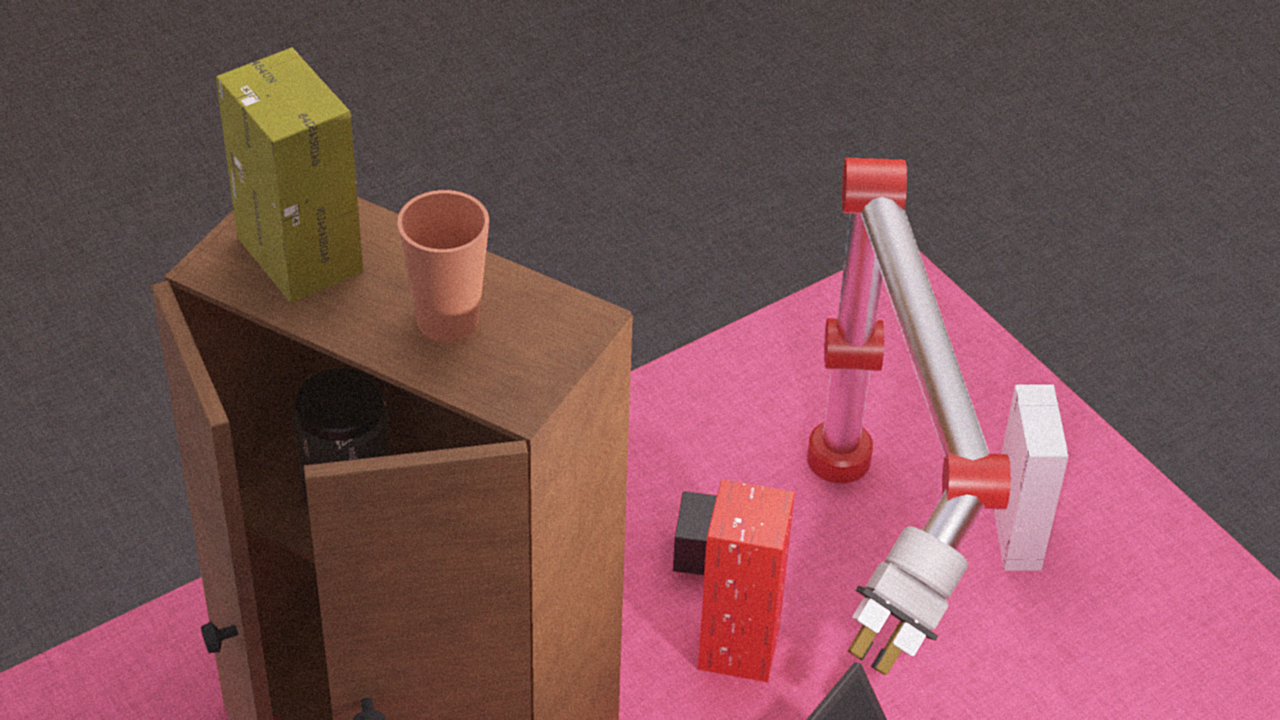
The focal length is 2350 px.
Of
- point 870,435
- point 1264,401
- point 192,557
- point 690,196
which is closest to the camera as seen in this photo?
point 870,435

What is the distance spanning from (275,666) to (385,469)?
63.2 centimetres

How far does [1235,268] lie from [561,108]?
1.112 m

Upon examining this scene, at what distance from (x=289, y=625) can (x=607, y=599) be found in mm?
403

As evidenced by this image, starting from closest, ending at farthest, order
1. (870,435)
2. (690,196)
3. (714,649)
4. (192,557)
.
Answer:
(714,649) → (870,435) → (192,557) → (690,196)

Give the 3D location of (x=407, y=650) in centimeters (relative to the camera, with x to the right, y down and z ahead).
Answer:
(-18.9, 23.6, 191.5)

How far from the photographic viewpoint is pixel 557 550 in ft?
6.315

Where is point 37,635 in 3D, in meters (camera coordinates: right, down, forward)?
(-0.795, 0.364, 3.106)

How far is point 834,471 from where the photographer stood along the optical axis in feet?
8.188

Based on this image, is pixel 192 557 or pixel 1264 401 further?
pixel 1264 401

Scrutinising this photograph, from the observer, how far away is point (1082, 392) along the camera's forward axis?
11.359 feet

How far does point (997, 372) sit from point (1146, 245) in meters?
1.140

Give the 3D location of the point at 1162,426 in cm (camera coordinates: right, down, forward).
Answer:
(75.9, 9.7, 341.9)

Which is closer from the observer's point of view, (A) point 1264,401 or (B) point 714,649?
(B) point 714,649

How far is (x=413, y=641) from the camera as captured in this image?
6.260 feet

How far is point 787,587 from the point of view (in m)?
2.414

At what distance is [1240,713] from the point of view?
2319 millimetres

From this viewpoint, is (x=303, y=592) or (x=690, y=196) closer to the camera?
(x=303, y=592)

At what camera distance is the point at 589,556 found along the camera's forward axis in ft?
6.573

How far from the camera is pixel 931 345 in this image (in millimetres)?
2202

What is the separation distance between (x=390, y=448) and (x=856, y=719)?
0.487m

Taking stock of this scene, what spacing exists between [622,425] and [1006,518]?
622 mm

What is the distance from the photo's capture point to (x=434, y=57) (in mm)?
3962
